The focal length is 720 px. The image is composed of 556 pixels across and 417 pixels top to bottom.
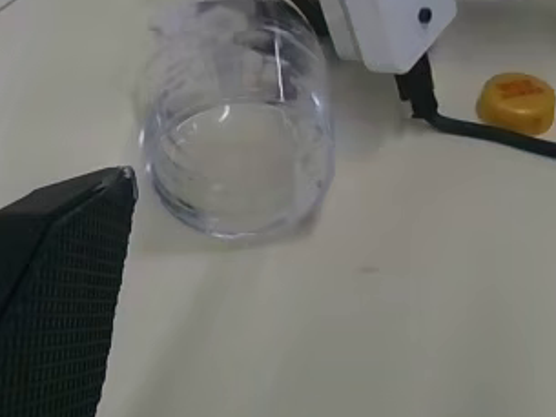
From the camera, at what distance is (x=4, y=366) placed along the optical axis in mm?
68

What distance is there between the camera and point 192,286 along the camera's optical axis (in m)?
0.23

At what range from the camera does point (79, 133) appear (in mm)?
288

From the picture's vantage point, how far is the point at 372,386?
0.670 ft

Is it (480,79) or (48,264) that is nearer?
(48,264)

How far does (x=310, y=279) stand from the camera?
23.3 centimetres

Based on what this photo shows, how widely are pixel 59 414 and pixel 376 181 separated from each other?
0.20 m

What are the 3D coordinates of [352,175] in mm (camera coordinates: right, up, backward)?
(28, 12, -266)

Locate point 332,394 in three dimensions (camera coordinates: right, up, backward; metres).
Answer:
(0.015, -0.050, -0.204)

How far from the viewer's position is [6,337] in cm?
6.9

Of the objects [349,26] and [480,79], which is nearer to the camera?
[349,26]

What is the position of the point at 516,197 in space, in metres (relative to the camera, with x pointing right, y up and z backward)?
(0.085, 0.004, -0.254)

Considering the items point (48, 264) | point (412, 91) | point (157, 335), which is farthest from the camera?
point (412, 91)

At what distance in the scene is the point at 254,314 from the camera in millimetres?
225

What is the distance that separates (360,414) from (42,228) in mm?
140

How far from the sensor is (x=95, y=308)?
0.09 metres

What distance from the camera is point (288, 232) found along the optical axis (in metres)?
0.25

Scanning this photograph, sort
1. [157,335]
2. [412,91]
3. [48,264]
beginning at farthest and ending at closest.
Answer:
1. [412,91]
2. [157,335]
3. [48,264]

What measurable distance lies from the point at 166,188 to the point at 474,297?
0.11 metres

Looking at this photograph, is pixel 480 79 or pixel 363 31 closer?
pixel 363 31

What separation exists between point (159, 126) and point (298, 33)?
0.06 metres

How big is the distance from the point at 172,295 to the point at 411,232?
8.1 centimetres

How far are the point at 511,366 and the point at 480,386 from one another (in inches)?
0.45
